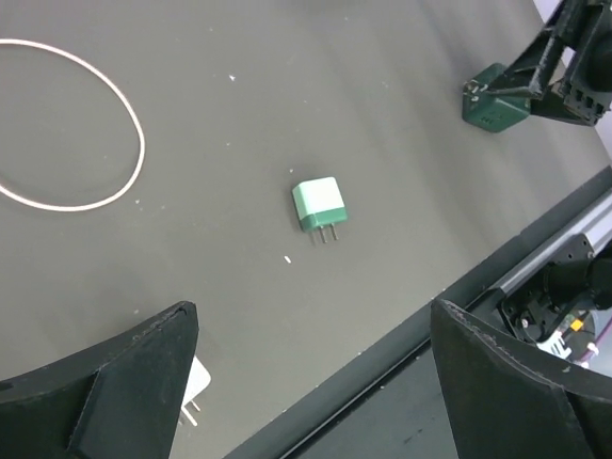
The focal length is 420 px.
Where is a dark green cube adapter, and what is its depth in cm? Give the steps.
Position in the image: (489, 112)
Edges: (473, 77), (508, 127)
Size in pixels = √((508 − 473)² + (127 − 77)²) = 61 px
Actual size ≈ 7.6 cm
Distance = focal length × actual size / size in pixels = 420 × 7.6 / 61 = 52.3 cm
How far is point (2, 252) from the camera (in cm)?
31.1
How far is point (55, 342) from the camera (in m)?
0.32
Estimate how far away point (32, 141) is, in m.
0.33
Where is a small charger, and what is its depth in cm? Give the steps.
Position in the image: (319, 203)
Edges: (313, 179), (326, 229)
Size in pixels = √((326 − 313)² + (229 − 179)²) = 52 px
Actual size ≈ 4.9 cm
Distance = focal length × actual size / size in pixels = 420 × 4.9 / 52 = 39.6 cm
